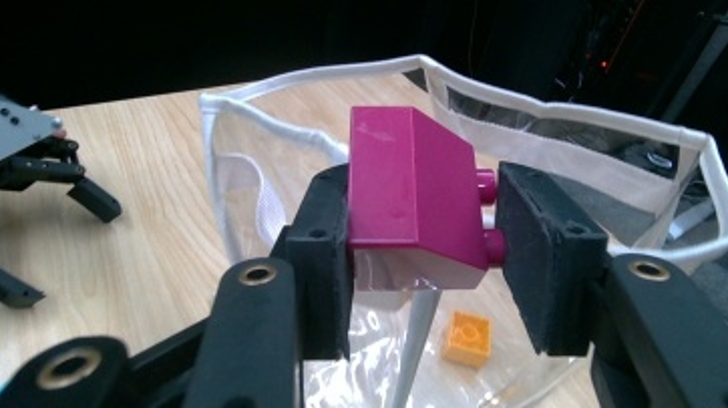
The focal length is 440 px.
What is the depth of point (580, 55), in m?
1.86
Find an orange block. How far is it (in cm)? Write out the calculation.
Pixel: (467, 332)
Edges: (462, 363), (474, 316)
Size in the image = √((474 − 462)² + (363 − 316)²) = 49 px
Actual size ≈ 3.7 cm
Depth = focal length × actual size / size in the image = 440 × 3.7 / 49 = 33.2 cm
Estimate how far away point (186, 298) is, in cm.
33.2
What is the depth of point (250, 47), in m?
1.49
